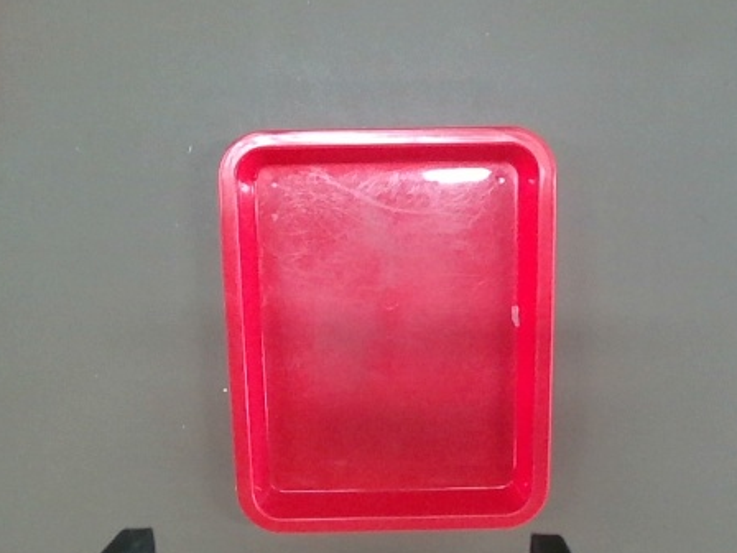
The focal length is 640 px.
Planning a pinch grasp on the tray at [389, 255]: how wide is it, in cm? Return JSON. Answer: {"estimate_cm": 26.7}
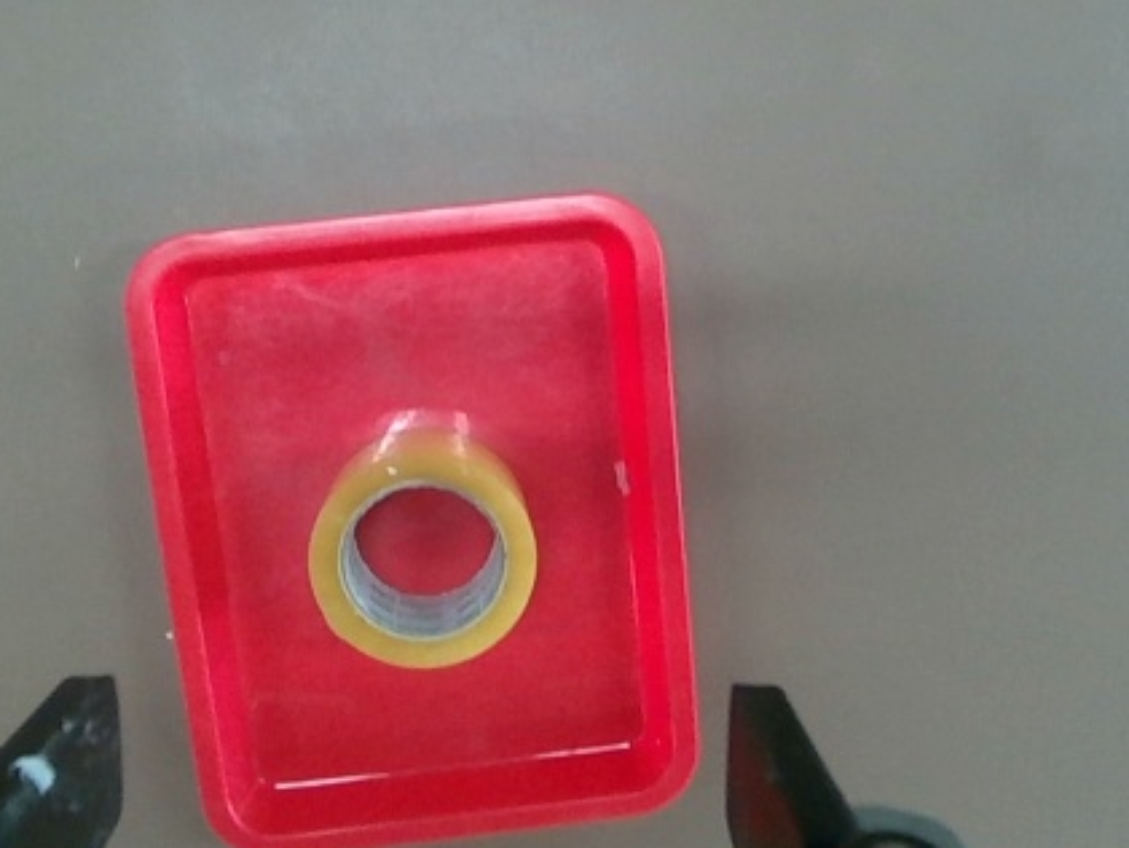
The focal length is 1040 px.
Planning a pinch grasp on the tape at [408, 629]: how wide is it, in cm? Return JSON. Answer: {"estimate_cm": 11.1}
